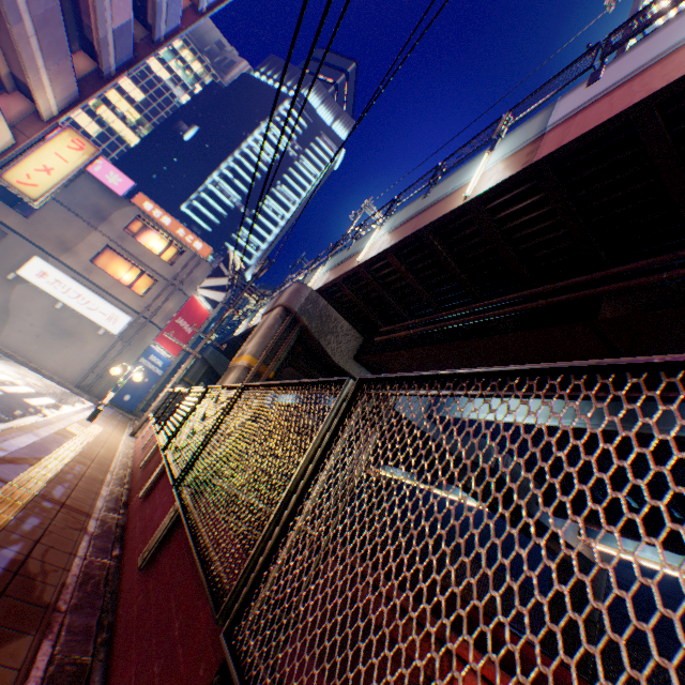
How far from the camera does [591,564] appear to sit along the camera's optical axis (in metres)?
26.6

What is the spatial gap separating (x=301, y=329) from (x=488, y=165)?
10.1 metres

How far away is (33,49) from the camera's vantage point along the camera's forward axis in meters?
10.8

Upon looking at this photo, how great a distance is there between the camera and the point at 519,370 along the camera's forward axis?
0.99 metres

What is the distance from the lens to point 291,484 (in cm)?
158

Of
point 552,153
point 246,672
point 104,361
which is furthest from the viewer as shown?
point 104,361

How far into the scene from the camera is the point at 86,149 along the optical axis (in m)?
13.9

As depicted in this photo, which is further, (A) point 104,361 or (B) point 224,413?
(A) point 104,361

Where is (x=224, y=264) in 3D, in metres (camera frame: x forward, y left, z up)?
(26.95, 9.31, 6.11)

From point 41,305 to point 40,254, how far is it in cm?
317

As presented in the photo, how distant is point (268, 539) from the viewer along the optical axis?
150 centimetres

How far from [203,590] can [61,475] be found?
5.10 m

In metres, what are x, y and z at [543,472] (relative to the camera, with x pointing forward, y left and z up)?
(22.20, -13.01, -8.43)

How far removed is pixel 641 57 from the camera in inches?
251

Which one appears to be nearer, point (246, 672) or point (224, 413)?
point (246, 672)

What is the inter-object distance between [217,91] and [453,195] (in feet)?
213

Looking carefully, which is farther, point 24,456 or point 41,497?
point 24,456

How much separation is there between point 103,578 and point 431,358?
11.4 metres

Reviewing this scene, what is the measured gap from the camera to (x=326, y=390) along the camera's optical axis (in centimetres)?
205

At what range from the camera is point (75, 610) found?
9.15ft

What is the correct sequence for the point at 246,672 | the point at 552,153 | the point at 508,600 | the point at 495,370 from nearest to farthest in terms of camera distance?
the point at 495,370
the point at 246,672
the point at 552,153
the point at 508,600

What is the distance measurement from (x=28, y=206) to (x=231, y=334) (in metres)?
16.9

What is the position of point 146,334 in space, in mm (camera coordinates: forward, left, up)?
(23094, 13243, 541)
